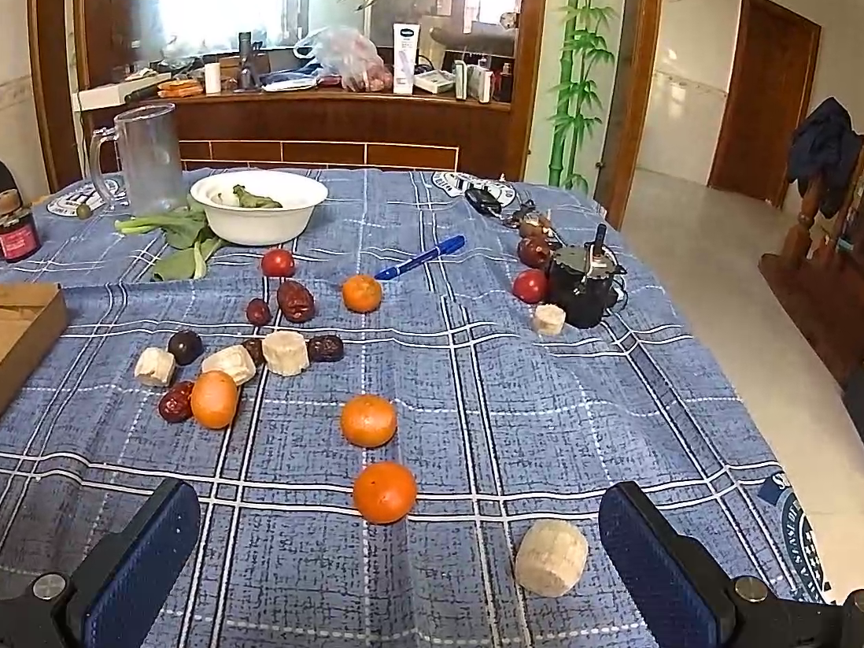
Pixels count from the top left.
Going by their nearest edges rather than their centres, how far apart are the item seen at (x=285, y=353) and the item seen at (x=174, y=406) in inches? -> 2 in
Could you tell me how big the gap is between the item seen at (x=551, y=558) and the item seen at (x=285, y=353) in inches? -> 8 in
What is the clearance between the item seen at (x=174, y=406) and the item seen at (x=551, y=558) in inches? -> 8 in
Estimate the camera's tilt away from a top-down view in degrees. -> 55 deg
